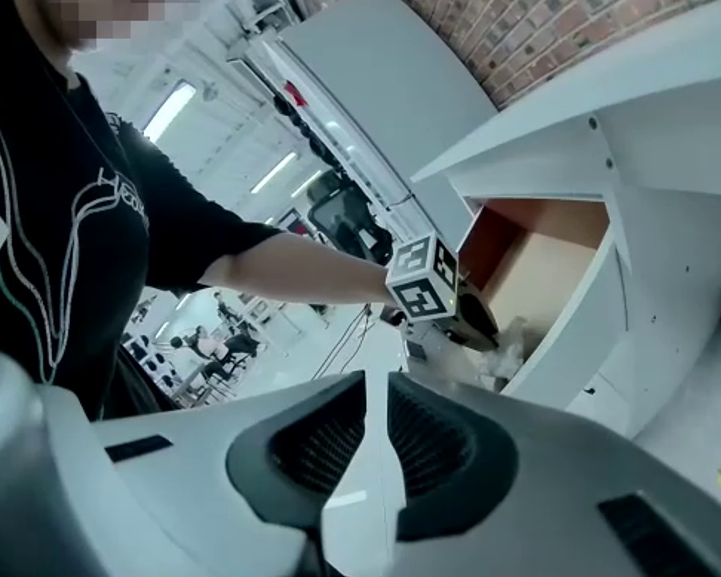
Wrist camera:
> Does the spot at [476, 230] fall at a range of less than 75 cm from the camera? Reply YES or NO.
YES
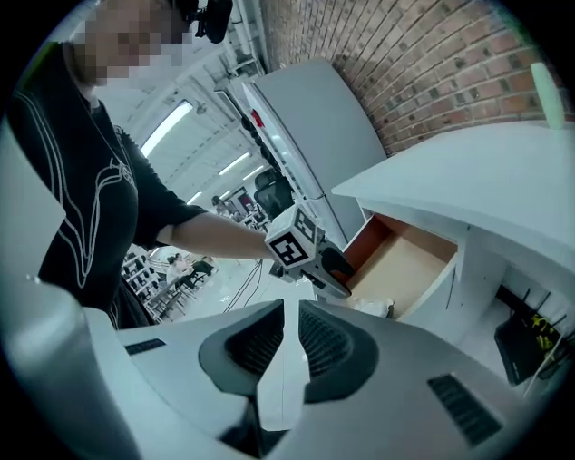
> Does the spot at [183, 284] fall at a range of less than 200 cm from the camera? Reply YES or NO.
NO
